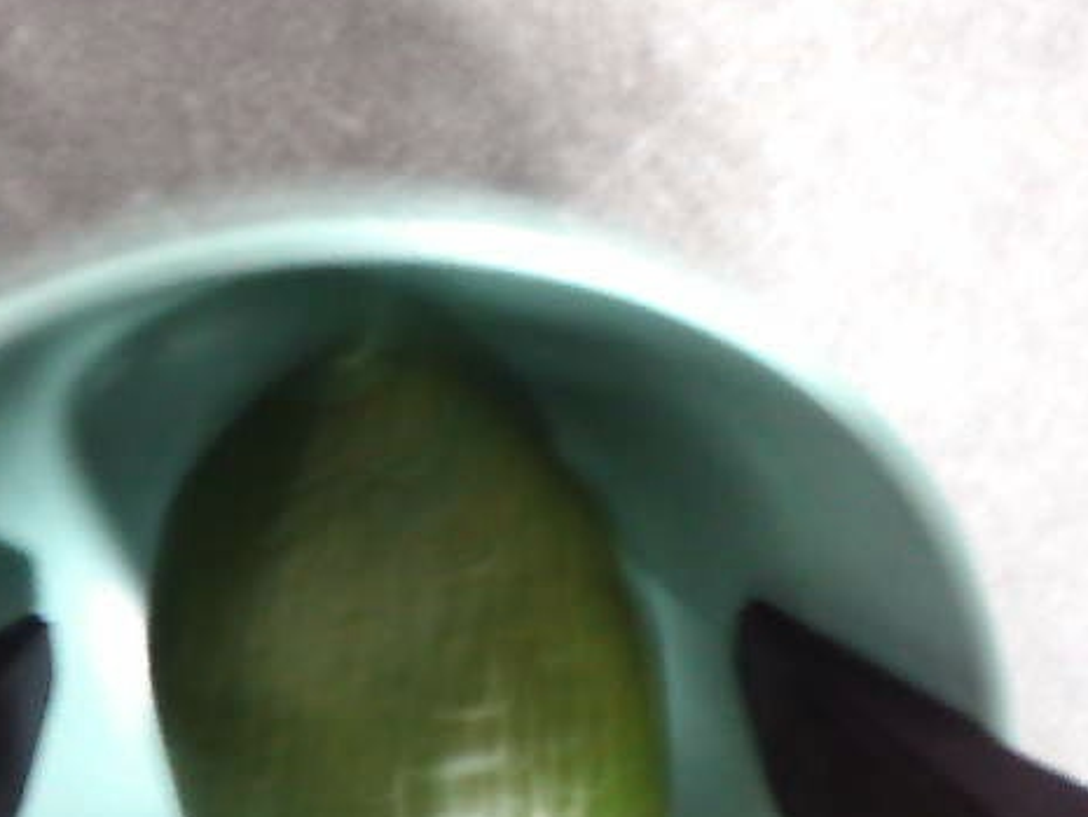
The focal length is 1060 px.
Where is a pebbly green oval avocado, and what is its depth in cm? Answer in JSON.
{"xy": [401, 651], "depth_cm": 9.0}
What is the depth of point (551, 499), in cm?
10.2
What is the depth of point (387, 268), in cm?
11.8
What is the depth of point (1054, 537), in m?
0.178
